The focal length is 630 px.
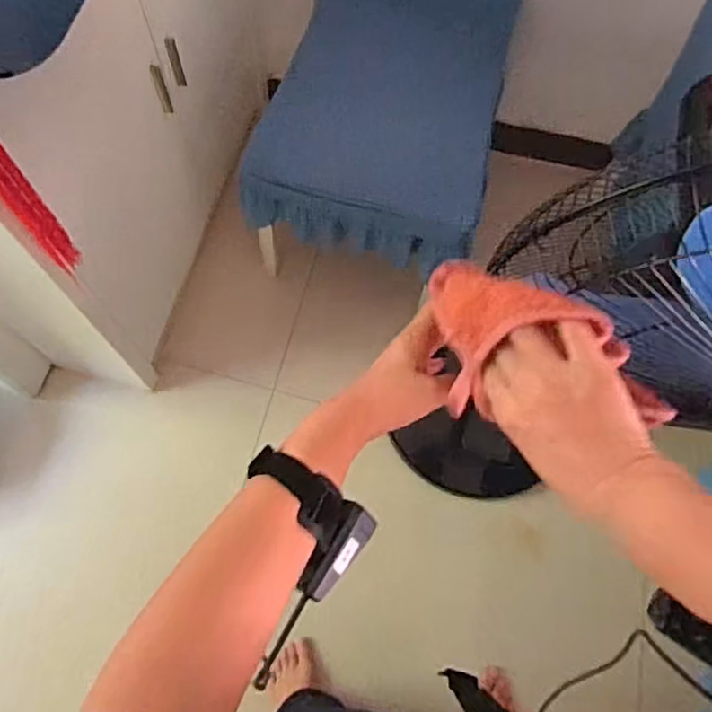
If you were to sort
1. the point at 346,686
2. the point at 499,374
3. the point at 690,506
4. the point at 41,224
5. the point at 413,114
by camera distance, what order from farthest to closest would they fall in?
the point at 346,686 > the point at 413,114 > the point at 41,224 > the point at 499,374 > the point at 690,506

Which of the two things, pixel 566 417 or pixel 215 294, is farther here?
pixel 215 294

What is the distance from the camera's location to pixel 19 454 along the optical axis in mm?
1402

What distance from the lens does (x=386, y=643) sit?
135.8 centimetres

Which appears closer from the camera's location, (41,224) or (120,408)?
(41,224)

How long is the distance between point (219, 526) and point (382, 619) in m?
1.069

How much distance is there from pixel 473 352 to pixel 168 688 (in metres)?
0.262

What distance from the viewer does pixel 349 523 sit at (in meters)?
0.467

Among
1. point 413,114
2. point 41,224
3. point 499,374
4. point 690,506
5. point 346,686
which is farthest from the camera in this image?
point 346,686

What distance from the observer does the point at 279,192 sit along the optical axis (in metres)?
1.180

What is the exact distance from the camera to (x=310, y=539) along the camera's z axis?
42.3 centimetres

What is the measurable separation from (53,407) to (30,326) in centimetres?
25.9

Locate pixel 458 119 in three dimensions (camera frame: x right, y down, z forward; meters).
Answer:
(0.193, -0.460, 1.183)

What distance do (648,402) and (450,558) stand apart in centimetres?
96.9

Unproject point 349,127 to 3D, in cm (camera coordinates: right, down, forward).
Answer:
(-1.5, -45.5, 119.5)

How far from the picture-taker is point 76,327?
126.0 centimetres

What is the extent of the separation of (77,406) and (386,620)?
2.651 feet

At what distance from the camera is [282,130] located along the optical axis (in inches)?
46.13

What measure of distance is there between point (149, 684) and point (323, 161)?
1.017 metres

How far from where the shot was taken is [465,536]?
4.441ft

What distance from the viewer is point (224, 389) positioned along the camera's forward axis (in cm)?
150.7

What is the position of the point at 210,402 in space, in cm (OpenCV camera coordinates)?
(-35.0, 9.9, 150.6)

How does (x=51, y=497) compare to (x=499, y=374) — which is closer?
(x=499, y=374)
